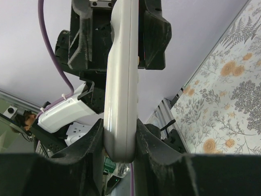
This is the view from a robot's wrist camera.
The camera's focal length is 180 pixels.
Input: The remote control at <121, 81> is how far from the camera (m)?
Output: 0.116m
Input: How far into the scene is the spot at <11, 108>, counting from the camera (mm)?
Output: 718mm
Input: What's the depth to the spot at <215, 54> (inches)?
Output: 22.6in
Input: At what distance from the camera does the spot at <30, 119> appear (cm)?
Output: 75.0cm
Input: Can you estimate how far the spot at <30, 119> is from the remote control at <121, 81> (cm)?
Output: 77.5cm
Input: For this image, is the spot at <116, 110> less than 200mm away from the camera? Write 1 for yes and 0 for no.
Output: 1
